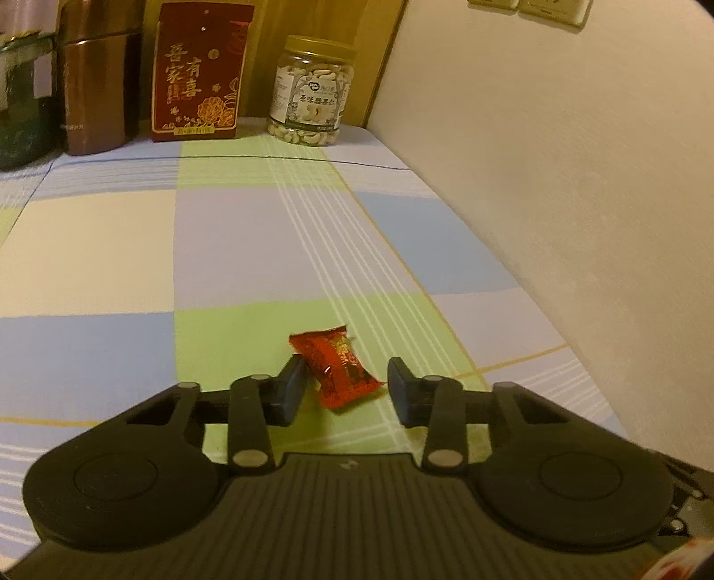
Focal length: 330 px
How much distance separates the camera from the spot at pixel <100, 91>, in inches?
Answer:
10 in from the camera.
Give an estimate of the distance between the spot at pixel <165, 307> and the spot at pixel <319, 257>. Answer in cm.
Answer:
approx 12 cm
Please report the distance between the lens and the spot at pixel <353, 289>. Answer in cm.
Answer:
Estimated at 23 cm.
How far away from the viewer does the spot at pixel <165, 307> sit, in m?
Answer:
Estimated at 0.18 m.
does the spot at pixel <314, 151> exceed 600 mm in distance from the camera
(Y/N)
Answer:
N
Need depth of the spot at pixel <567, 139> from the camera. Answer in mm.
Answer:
I'd estimate 229 mm.
